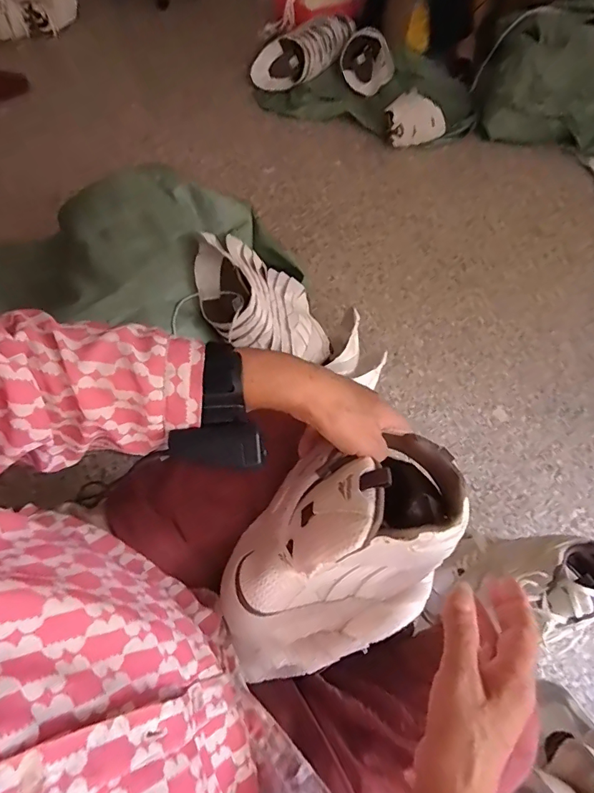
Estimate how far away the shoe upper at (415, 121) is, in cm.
143.3
